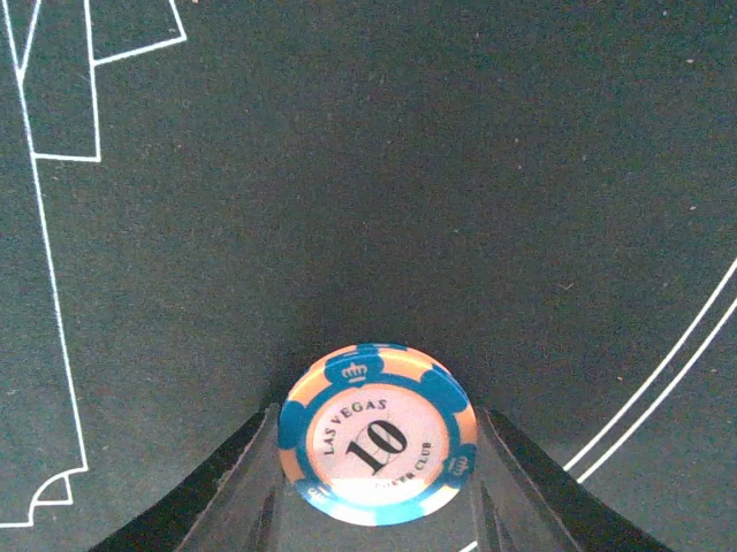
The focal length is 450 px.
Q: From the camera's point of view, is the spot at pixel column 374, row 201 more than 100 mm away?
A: No
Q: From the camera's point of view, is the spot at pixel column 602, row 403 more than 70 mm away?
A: Yes
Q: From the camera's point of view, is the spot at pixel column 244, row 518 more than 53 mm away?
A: Yes
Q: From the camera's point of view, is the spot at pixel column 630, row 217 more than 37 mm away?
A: Yes
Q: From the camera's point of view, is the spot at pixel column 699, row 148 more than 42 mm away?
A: Yes
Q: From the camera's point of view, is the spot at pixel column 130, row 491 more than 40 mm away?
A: Yes
